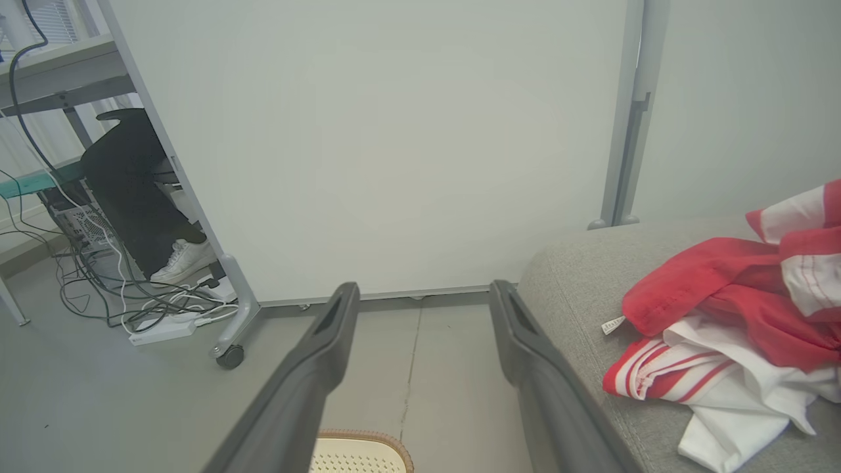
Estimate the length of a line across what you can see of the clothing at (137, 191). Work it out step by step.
True size: about 51.0 cm
Edges: (108, 131), (168, 256)
Size in the image = sqrt((168 - 108)^2 + (256 - 131)^2) = 139 px
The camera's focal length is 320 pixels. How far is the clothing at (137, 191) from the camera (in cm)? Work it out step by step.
Depth = focal length * true size / size in the image = 320 * 51.0 / 139 = 117.4 cm
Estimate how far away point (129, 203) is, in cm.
119.0
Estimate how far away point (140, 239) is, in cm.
123.7
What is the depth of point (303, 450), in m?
0.067
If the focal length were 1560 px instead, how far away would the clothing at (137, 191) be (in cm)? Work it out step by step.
Depth = focal length * true size / size in the image = 1560 * 51.0 / 139 = 572.4 cm
